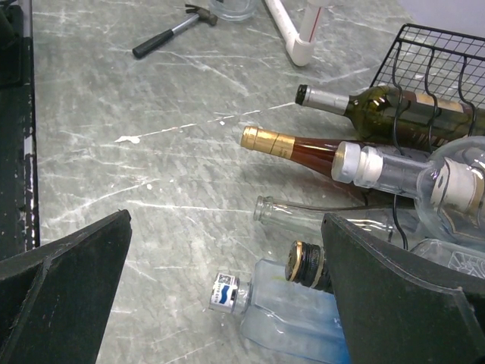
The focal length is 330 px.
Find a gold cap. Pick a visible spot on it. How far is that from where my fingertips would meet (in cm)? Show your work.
Where the fingertips would meet: at (224, 221), depth ≈ 14.9 cm
Gold cap: at (263, 140), depth ≈ 39.5 cm
Ahead = object depth - fingertip depth = 39.5 - 14.9 = 24.6 cm
Right of the fingertips ≈ 3.7 cm
Down from the fingertips ≈ -6.6 cm
Straight-line distance = sqrt(ahead^2 + right^2 + down^2) = sqrt(24.6^2 + 3.7^2 + (-6.6)^2) = 25.7 cm
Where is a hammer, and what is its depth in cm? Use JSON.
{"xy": [201, 14], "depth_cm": 59.6}
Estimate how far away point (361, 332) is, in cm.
10.0
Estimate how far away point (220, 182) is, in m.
0.432
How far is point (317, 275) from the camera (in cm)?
21.2
